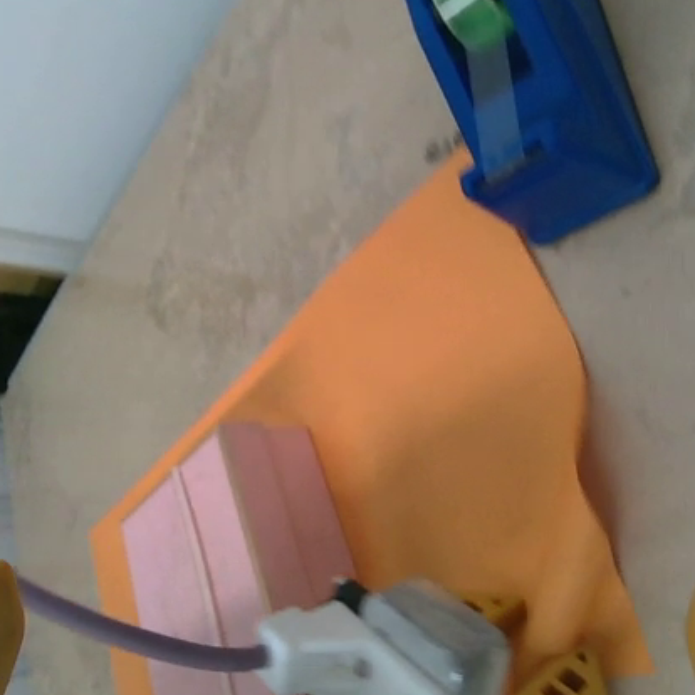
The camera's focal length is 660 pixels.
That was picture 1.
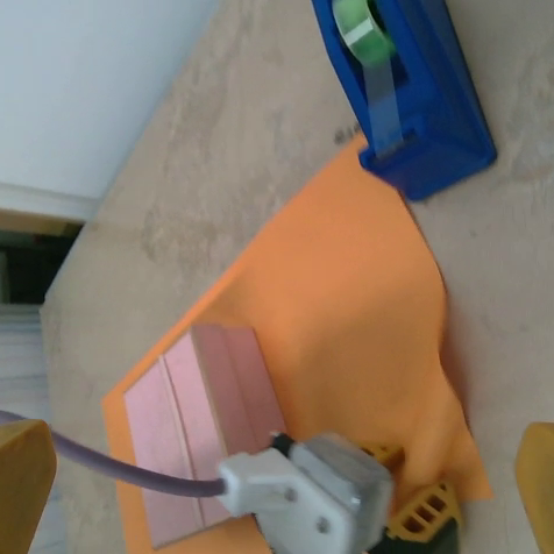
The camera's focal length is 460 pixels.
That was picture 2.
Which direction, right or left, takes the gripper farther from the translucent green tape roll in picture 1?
left
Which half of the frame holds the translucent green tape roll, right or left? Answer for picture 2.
right
